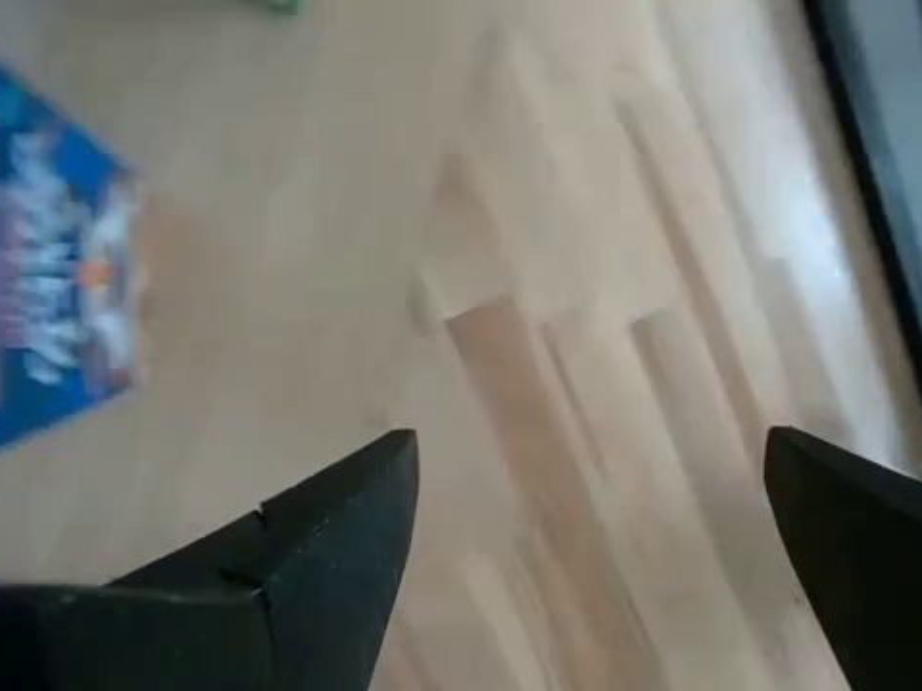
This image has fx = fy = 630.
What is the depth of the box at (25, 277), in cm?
12.1
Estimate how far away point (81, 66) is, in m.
0.21
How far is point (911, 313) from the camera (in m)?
0.41
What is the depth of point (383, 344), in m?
0.26
